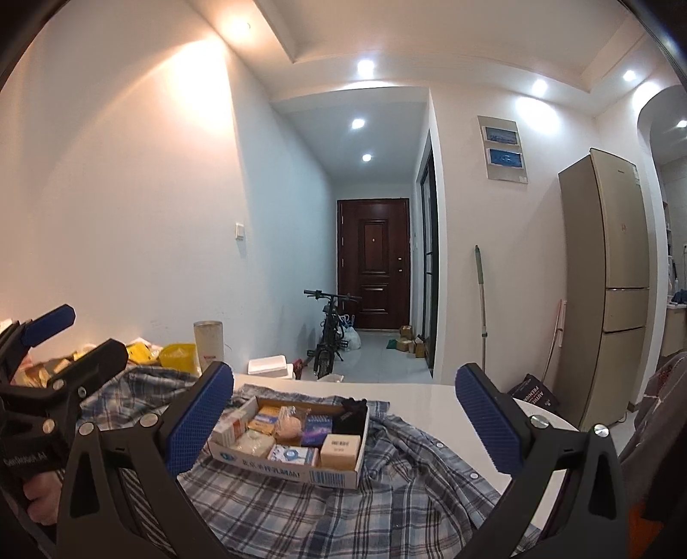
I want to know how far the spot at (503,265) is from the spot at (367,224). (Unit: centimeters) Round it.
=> 302 centimeters.
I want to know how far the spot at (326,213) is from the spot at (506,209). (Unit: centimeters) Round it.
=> 264 centimeters.
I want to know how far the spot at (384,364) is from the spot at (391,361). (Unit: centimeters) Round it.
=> 14 centimeters.
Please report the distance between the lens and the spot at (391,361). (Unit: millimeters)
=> 2906 millimeters.
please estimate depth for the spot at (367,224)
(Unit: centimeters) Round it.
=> 427 centimeters.
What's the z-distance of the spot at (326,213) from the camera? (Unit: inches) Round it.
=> 144 inches.
